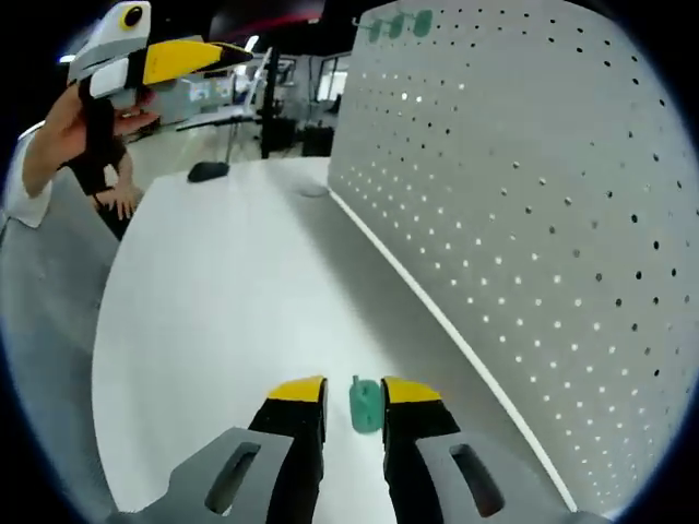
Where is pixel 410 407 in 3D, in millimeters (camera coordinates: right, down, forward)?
(22, 53, 76)

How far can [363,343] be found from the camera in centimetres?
20.3

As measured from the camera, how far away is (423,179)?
0.223 meters

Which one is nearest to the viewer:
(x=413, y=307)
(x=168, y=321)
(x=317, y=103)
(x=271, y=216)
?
(x=168, y=321)

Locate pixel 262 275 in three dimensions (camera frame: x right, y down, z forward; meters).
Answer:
(-0.099, 0.006, 0.239)

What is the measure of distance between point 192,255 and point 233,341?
13.7 cm

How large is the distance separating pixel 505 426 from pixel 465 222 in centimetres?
20.5

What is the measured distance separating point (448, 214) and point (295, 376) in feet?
0.653

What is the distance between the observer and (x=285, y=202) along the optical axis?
0.367 meters

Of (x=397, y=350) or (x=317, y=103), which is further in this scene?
(x=317, y=103)

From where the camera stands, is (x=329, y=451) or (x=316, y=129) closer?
(x=329, y=451)

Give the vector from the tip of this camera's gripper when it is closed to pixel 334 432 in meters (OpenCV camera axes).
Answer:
(-0.025, 0.064, 0.011)

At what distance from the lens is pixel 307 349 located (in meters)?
0.188

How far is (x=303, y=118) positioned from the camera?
388.3 cm

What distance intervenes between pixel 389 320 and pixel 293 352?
10.0 cm

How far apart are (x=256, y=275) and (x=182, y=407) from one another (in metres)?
0.157

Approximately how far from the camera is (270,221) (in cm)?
31.9

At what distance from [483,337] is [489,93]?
0.735 feet

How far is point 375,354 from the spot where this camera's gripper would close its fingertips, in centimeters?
7.3

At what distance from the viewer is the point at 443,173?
198 millimetres

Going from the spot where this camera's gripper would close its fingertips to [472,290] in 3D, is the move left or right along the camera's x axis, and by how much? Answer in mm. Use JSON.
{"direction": "right", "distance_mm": 100}

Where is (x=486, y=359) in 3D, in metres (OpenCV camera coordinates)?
(0.131, 0.089, 0.189)

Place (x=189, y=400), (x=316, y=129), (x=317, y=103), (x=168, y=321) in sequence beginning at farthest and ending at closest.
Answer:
(x=317, y=103) > (x=316, y=129) > (x=168, y=321) > (x=189, y=400)

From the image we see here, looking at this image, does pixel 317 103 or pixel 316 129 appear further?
pixel 317 103

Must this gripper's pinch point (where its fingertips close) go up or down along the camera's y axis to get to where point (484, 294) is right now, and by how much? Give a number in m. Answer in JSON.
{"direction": "up", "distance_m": 0.033}

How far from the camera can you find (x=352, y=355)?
7.58 inches

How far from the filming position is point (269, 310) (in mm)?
208
